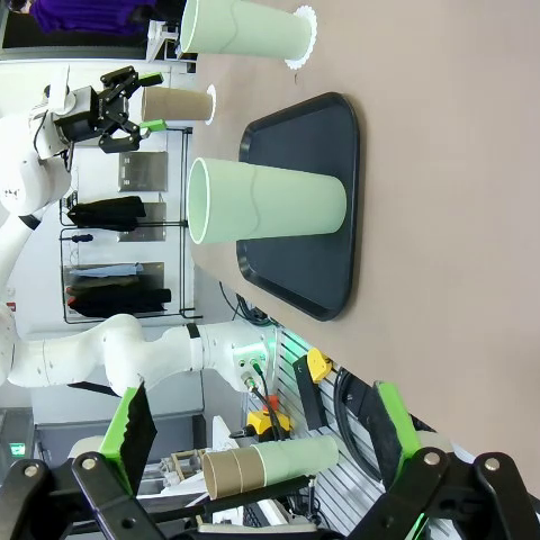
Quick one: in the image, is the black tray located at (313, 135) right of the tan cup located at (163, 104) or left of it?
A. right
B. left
A.
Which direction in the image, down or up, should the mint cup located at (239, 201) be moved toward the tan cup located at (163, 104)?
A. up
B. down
A.
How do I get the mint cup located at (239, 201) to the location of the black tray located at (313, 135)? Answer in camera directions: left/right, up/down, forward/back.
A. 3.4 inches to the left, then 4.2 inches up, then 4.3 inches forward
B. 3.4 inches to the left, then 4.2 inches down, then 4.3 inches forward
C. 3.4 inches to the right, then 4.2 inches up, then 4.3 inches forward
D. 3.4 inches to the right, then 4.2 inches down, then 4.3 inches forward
C.
